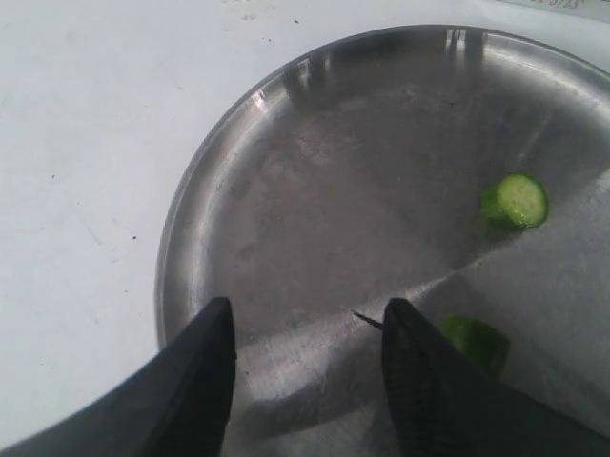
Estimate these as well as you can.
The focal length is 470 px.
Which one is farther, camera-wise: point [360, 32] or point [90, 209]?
point [360, 32]
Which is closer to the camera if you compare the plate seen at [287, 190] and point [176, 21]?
the plate seen at [287, 190]
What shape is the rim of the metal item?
Round and curved
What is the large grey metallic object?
It looks like a metal plate or shallow tray.
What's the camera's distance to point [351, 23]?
27.2 cm
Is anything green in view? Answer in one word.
Yes
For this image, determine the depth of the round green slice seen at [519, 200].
19.3 cm
